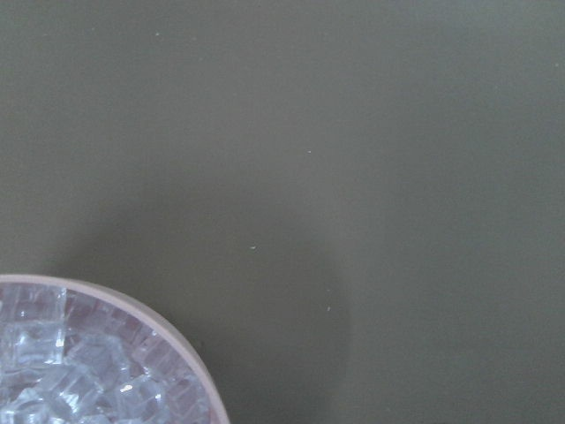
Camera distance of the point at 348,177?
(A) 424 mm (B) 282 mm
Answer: (B)
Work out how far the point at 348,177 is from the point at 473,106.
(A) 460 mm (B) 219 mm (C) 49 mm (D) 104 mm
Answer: (D)
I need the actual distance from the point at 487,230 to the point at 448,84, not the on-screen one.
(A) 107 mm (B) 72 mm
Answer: (A)
